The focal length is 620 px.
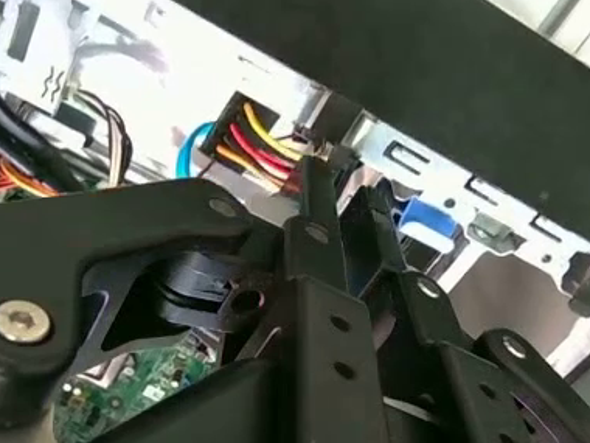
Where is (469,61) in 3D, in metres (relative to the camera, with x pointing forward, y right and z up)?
(0.146, 0.041, 0.037)

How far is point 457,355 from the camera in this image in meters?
0.102

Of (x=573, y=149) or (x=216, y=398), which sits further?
(x=573, y=149)

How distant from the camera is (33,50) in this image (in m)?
0.267

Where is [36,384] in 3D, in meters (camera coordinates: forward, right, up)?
(0.068, -0.029, -0.018)

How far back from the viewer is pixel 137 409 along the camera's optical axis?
16.91 inches

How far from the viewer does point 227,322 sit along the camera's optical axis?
11.7cm

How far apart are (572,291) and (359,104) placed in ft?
0.288

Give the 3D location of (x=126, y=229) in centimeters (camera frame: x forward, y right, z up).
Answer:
(9.7, -2.7, -0.1)

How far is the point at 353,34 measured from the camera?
14.5cm

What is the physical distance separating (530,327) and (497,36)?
12.3 cm

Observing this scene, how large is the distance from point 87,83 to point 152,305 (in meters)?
0.254

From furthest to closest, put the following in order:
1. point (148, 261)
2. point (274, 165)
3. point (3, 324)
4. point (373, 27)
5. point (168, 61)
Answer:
point (168, 61), point (274, 165), point (373, 27), point (148, 261), point (3, 324)

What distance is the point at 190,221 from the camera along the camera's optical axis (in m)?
0.108

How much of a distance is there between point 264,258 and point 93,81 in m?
0.253

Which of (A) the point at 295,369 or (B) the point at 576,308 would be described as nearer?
(A) the point at 295,369

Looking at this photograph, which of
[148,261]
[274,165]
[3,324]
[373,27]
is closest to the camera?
[3,324]

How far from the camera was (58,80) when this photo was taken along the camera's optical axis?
0.895 ft

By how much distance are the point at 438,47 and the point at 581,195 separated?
0.179 ft

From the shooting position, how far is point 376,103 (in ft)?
0.498

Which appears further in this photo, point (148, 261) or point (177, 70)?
point (177, 70)

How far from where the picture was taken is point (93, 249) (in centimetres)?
8.9

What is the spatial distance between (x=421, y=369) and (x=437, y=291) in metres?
0.028
